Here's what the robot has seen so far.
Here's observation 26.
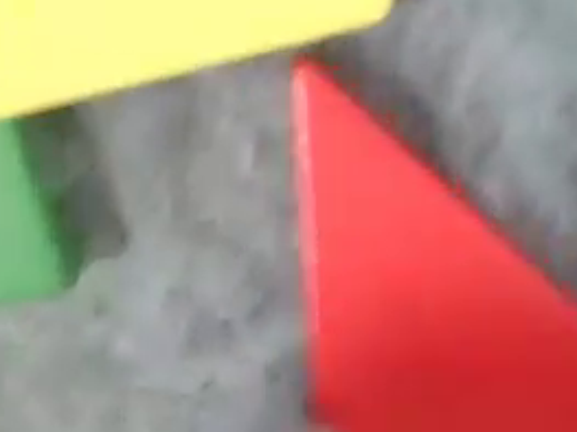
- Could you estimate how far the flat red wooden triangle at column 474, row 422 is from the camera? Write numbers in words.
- four inches
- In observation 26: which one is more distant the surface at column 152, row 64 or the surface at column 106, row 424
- the surface at column 106, row 424
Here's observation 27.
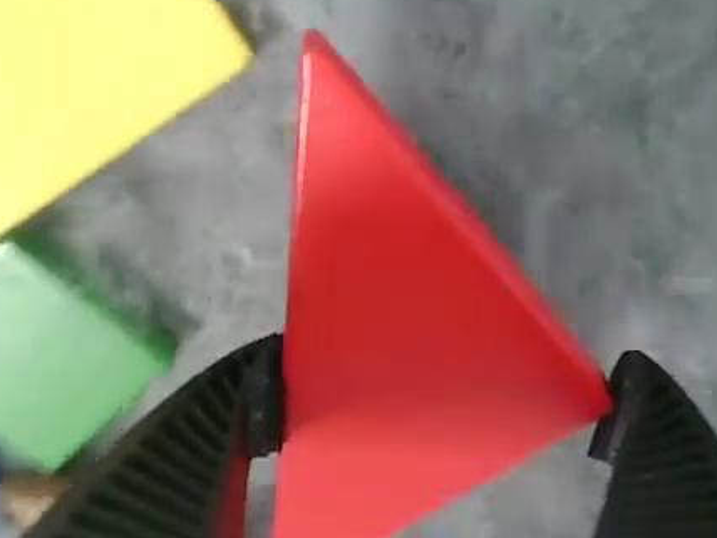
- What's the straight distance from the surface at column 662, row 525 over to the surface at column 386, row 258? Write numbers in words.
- two inches
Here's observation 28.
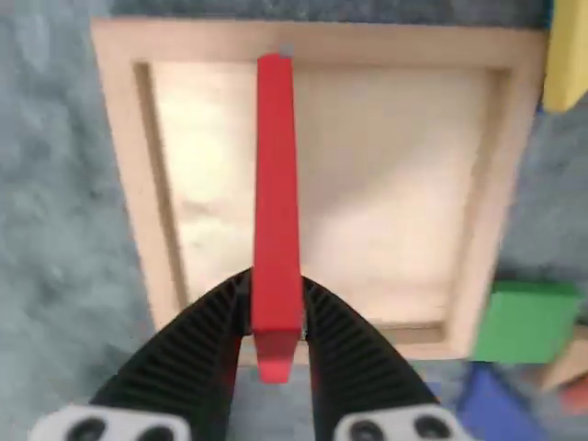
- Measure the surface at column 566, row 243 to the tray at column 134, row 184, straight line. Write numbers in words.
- six inches
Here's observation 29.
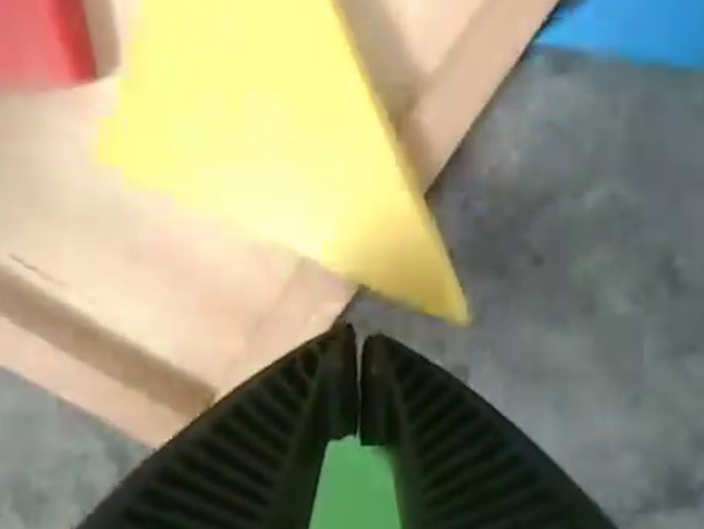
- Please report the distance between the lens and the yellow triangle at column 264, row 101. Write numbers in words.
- five inches
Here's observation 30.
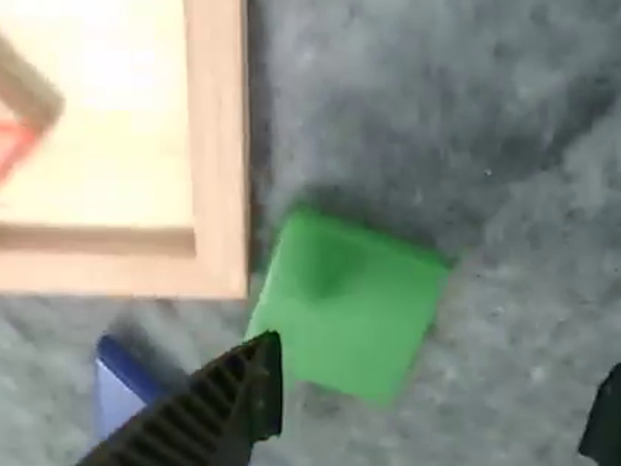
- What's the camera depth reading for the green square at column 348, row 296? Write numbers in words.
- six inches
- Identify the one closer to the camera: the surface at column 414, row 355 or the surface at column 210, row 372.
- the surface at column 210, row 372
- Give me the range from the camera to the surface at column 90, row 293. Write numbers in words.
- six inches
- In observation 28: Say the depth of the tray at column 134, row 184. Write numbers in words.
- five inches
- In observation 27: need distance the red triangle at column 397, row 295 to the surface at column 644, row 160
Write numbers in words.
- two inches
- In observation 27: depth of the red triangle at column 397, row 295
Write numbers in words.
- four inches
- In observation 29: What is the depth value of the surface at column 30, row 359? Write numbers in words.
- six inches
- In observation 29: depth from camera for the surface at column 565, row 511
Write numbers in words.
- three inches
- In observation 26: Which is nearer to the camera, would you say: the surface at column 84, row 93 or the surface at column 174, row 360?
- the surface at column 84, row 93
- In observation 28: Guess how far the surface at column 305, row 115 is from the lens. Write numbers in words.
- five inches
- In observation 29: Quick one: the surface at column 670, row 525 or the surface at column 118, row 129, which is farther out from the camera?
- the surface at column 670, row 525
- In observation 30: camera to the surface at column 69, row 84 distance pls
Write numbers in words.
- five inches
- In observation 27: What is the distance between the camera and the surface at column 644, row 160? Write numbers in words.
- five inches
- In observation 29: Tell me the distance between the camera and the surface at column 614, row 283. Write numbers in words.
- six inches
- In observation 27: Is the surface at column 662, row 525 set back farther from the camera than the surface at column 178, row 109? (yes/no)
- no
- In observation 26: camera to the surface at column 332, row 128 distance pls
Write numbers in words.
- four inches
